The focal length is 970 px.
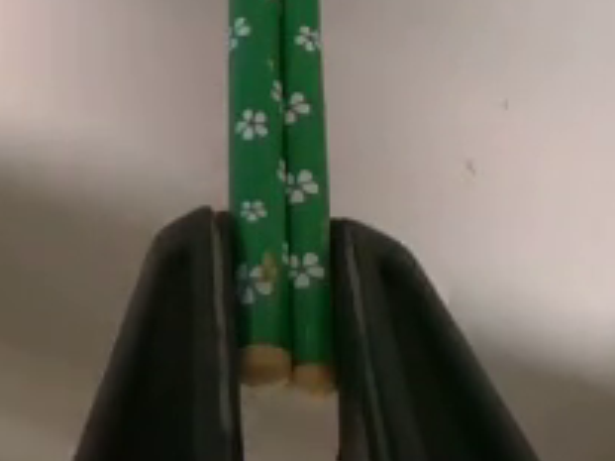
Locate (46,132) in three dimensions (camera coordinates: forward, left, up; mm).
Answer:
(386, 106, 39)

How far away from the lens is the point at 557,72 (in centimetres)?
39.2

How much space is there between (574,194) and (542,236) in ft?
0.067

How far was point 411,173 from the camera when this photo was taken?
393 millimetres

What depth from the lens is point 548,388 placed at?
0.404 metres

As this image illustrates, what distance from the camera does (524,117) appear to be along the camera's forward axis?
393 millimetres

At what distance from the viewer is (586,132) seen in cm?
39.4

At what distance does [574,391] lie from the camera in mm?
403

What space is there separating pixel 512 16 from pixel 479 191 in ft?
0.225

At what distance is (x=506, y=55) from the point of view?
390 millimetres

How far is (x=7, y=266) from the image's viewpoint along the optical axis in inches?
15.47

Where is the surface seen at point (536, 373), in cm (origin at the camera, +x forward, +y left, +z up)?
(40.3, -9.1, -5.9)

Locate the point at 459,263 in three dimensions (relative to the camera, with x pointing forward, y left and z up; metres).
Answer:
(0.398, -0.059, -0.014)

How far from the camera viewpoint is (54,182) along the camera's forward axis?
38.9 cm
